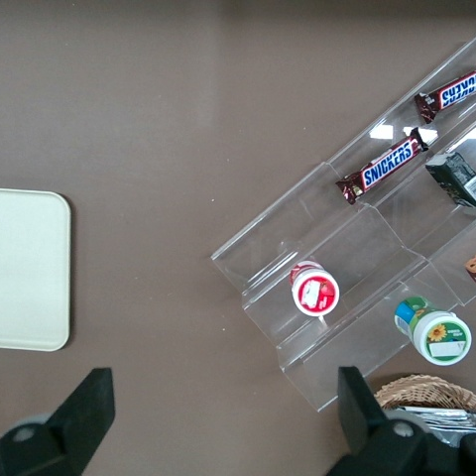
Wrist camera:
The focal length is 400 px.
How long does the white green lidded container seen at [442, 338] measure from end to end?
approx. 7.8cm
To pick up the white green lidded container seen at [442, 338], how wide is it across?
approx. 4.7cm
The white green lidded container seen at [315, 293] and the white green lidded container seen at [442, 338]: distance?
approx. 12.5cm
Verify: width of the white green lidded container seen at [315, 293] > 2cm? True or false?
true
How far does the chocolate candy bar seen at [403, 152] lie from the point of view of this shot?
approx. 50.8cm
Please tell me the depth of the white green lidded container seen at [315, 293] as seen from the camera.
approx. 41.0cm
